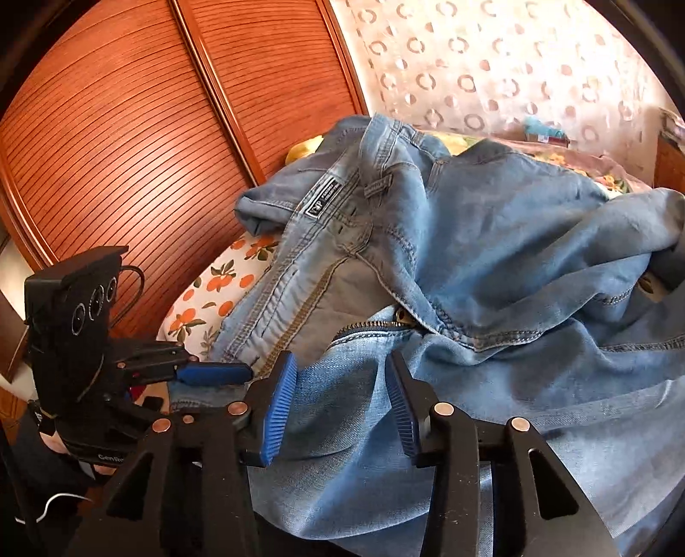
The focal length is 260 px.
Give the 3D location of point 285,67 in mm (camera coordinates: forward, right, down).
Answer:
(712, -183, -838)

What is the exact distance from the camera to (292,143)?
2.827 feet

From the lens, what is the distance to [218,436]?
0.06 meters

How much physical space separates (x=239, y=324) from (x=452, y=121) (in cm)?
214.6

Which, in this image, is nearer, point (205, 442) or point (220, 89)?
point (205, 442)

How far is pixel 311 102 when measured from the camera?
34.04 inches

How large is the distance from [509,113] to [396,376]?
212.2 cm

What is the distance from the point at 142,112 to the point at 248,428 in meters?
0.84

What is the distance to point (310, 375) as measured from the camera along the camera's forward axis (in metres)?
0.14

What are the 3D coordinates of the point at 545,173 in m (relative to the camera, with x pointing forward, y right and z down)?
(0.184, 0.203, -0.121)

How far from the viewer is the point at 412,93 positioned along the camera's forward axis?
1.60 metres

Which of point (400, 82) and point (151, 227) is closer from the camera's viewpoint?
point (151, 227)

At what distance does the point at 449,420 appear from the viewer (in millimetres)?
70

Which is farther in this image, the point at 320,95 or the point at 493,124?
the point at 493,124

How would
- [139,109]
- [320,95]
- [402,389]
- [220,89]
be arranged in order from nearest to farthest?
[402,389], [139,109], [220,89], [320,95]

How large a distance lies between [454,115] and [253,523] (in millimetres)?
2248

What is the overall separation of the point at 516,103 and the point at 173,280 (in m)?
2.18

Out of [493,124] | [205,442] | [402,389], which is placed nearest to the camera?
[205,442]

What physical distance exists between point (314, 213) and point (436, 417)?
244 millimetres

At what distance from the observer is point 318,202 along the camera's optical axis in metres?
0.28

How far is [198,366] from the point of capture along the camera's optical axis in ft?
0.48

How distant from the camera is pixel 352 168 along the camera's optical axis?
295 mm

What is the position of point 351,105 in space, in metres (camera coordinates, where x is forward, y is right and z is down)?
(1.040, 0.072, -0.906)
